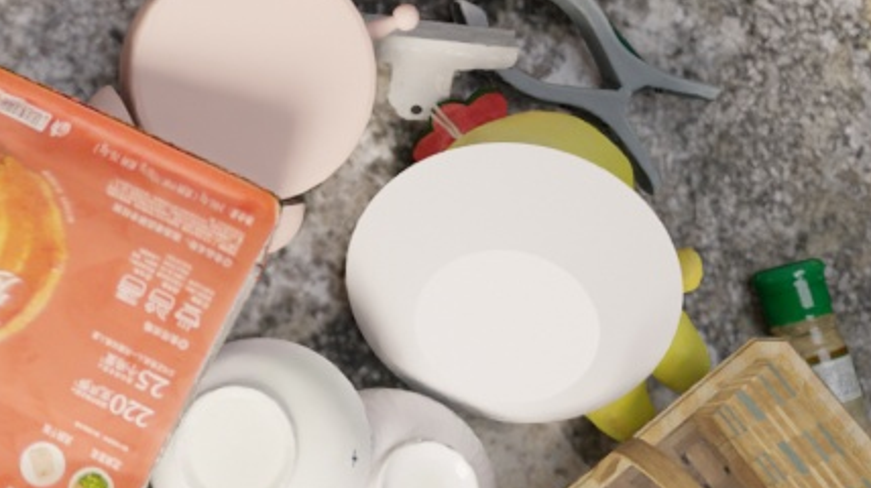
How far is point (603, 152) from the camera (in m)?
0.97
